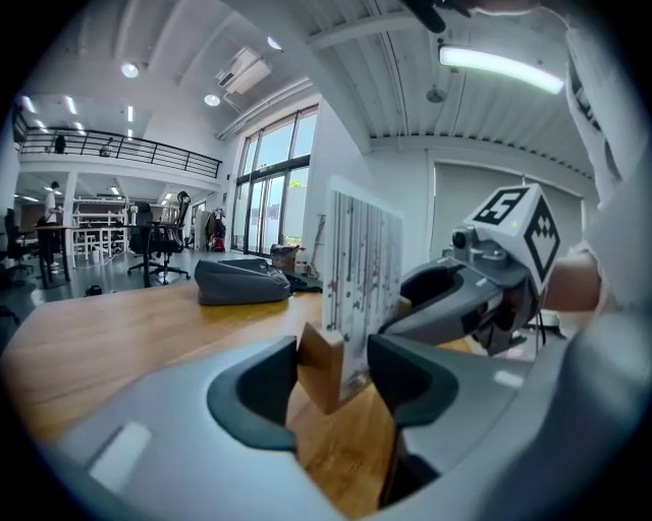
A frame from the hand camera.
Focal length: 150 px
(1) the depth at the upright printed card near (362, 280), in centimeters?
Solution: 9.3 centimeters
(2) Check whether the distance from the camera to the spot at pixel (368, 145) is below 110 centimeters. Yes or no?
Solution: no
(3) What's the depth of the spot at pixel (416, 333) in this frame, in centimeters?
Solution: 9.0 centimeters
